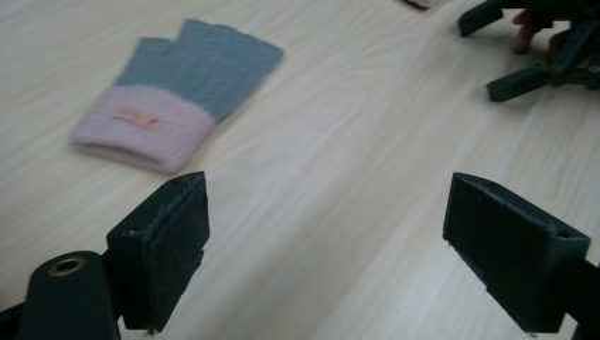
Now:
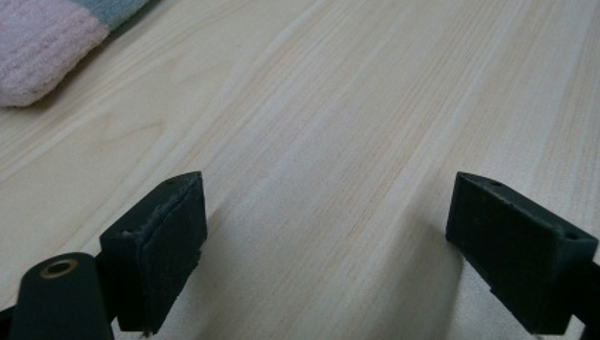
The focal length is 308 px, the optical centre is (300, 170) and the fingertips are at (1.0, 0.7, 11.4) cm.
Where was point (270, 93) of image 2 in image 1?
[315, 179]
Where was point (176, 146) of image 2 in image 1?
[257, 209]
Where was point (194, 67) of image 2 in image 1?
[267, 154]
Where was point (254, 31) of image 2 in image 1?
[305, 133]
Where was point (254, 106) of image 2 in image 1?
[305, 188]
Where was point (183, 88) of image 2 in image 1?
[261, 169]
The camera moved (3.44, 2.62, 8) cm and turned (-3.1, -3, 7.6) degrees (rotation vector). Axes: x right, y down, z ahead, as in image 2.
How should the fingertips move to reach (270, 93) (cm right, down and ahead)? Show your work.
Same point in image 1: (315, 179)
Lens distortion: small
Without the rotation = (315, 179) rotated by (3.1, 3, -7.6) degrees = (331, 159)
Parallax in y = 159 - 93 = 66 px
Pixels from centre = 159 - 170 = -11 px
Depth = (focal length × move down - pixels from centre × move ahead) / parallax = (308 × 2.62 - (-11) × 8) / 66 = (806.96 - (-88)) / 66 = 894.96 / 66 = 13.6 cm
Right of the camera = (x - centre x) × depth / focal length = (270 - 300) × 13.6 / 308 = -1.3 cm
Down from the camera = (y - centre y) × depth / focal length = (93 - 170) × 13.6 / 308 = -3.4 cm
From the fingertips = (right, down, depth) - fingertips = (-1.3, -3.4, 13.6) - (1.0, 0.7, 11.4) = (-2.3, -4.1, 2.2) cm
Between the fingers? no
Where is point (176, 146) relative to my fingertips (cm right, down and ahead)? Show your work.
Same point in image 1: (257, 209)
Lens distortion: small
Without the rotation = (257, 209) rotated by (3.1, 3, -7.6) degrees = (278, 196)
Parallax in x = 278 - 176 = 102 px
Pixels from centre = 278 - 300 = -22 px
Depth = (focal length × move right - pixels from centre × move ahead) / parallax = (308 × 3.44 - (-22) × 8) / 102 = (1059.52 - (-176)) / 102 = 1235.52 / 102 = 12.1 cm
Right of the camera = (x - centre x) × depth / focal length = (176 - 300) × 12.1 / 308 = -4.9 cm
Down from the camera = (y - centre y) × depth / focal length = (146 - 170) × 12.1 / 308 = -0.9 cm
From the fingertips = (right, down, depth) - fingertips = (-4.9, -0.9, 12.1) - (1.0, 0.7, 11.4) = (-5.9, -1.6, 0.7) cm
Between the fingers? no
